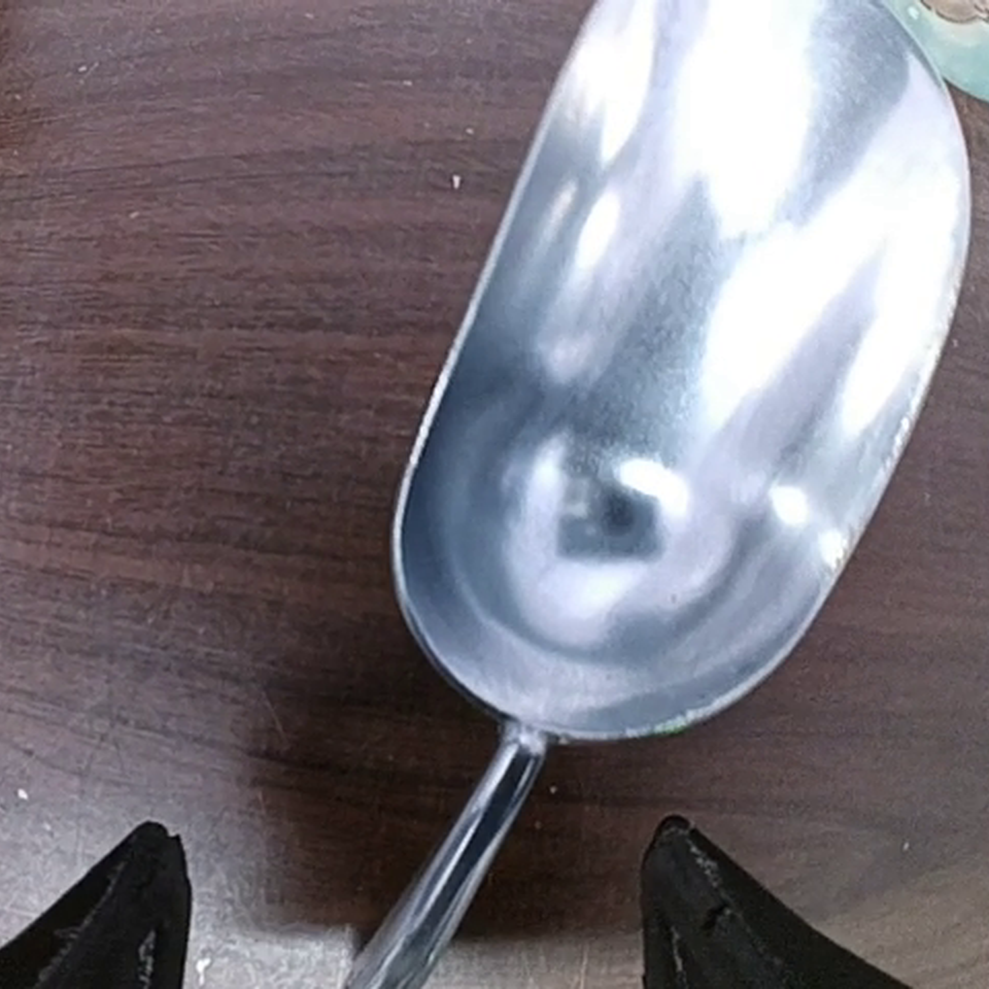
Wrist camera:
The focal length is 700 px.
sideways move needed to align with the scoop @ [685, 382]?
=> right 3.7 cm
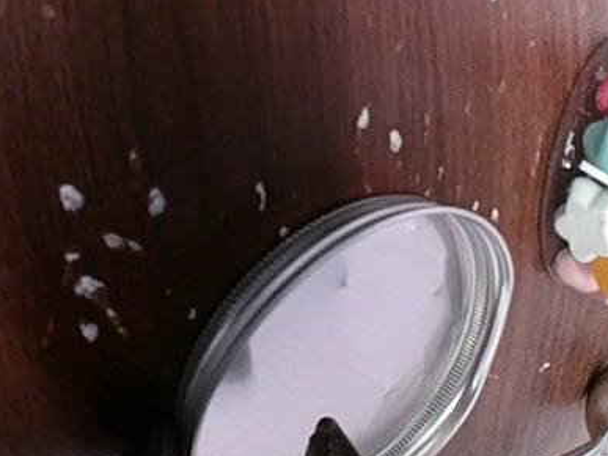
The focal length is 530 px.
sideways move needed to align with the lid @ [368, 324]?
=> right 2.7 cm
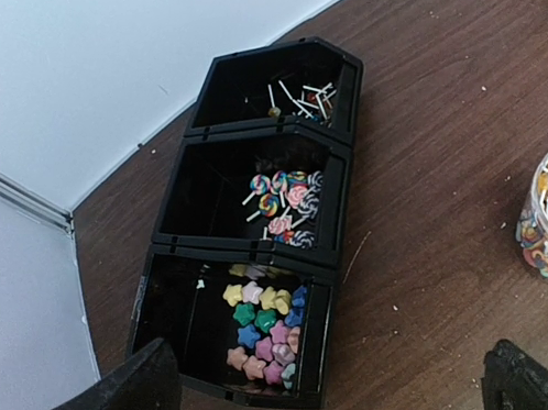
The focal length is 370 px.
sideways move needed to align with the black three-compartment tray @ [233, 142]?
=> left 9.8 cm
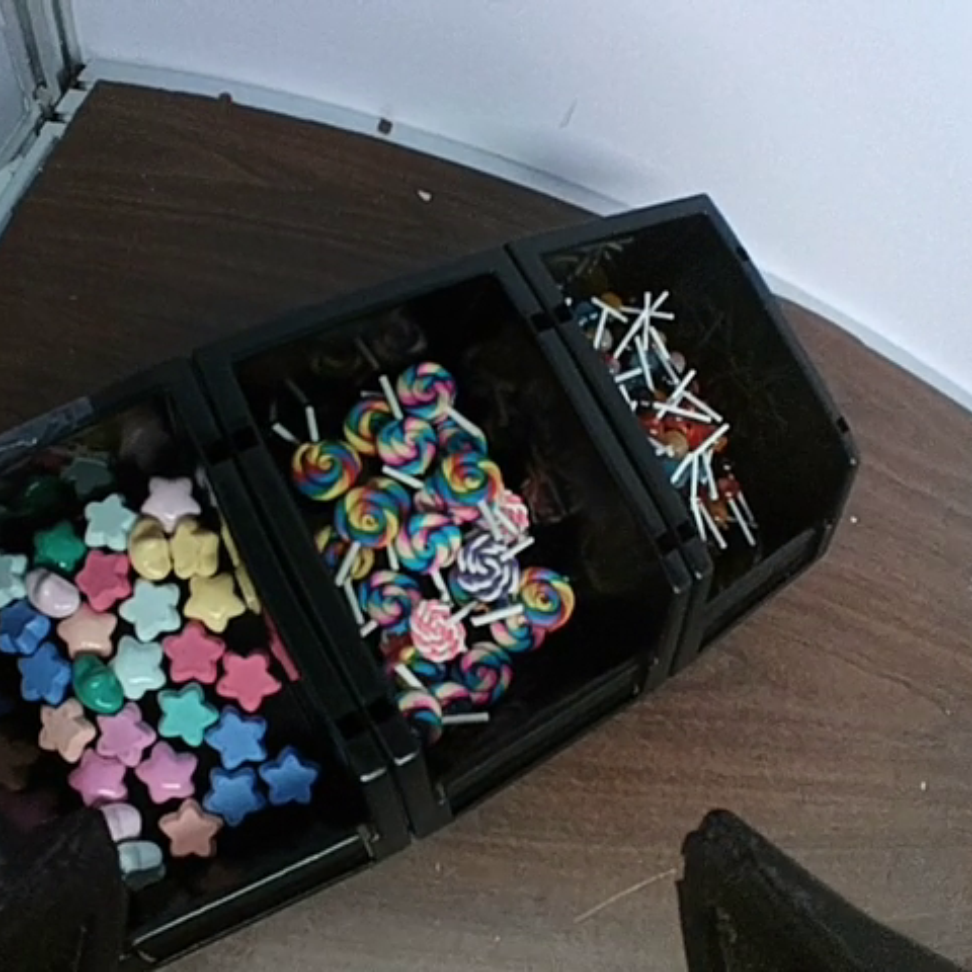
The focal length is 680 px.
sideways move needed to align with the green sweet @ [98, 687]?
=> left 11.1 cm
